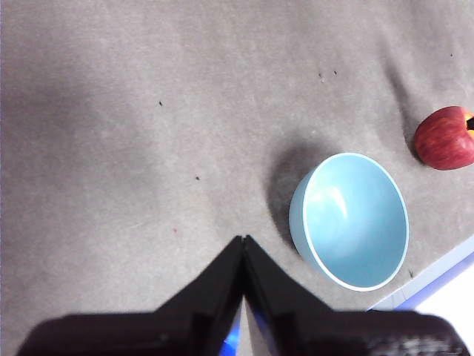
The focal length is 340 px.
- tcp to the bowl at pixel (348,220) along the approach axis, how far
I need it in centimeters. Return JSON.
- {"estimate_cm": 20.9}
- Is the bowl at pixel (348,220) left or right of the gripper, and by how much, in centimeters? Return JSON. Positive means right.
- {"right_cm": 11.0}
